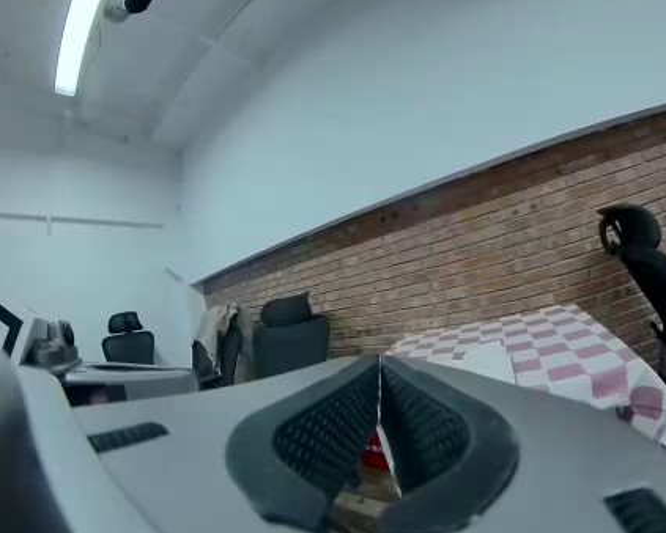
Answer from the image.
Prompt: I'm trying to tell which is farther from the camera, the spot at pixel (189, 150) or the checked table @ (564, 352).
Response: spot at pixel (189, 150)

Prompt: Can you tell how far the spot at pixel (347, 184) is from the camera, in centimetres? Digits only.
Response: 119.5

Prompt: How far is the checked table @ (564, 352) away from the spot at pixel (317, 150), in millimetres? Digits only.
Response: 1453

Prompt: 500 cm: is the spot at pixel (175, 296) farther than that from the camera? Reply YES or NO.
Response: NO

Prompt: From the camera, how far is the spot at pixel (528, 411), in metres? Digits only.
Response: 0.053

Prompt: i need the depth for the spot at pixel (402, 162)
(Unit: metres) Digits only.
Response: 1.000

